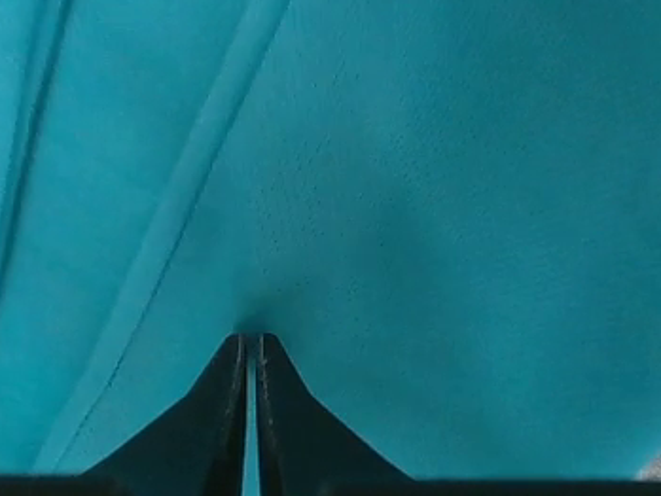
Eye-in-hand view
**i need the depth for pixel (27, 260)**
Approx. 16.6 centimetres.

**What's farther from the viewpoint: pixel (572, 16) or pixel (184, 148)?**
Pixel (184, 148).

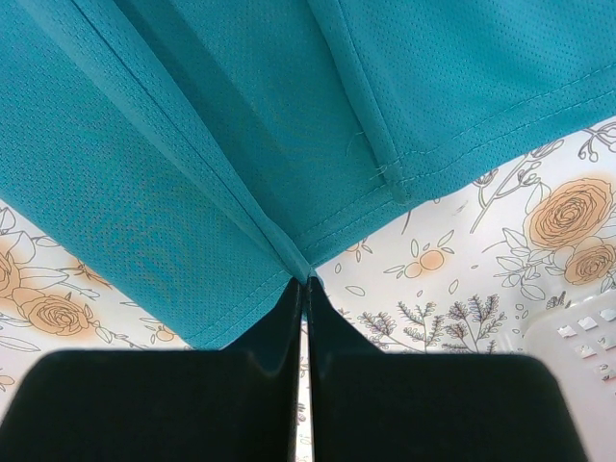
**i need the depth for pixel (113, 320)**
Approx. 17.9 centimetres.

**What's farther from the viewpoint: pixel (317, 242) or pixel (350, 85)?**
Pixel (317, 242).

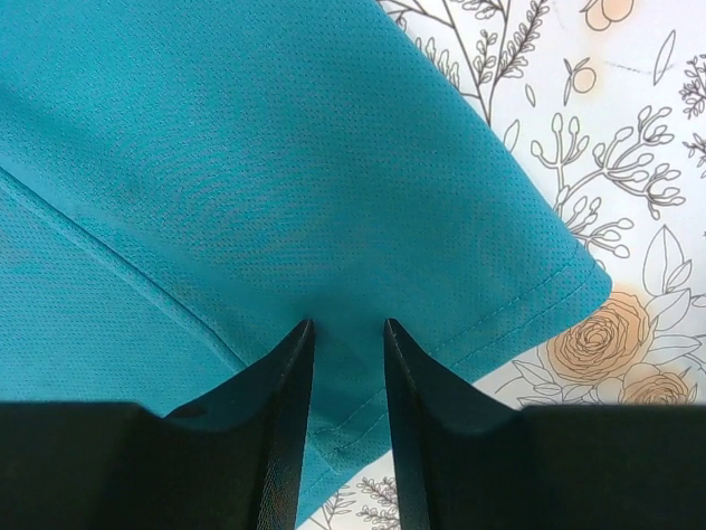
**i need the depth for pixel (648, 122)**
Approx. 13.2 centimetres.

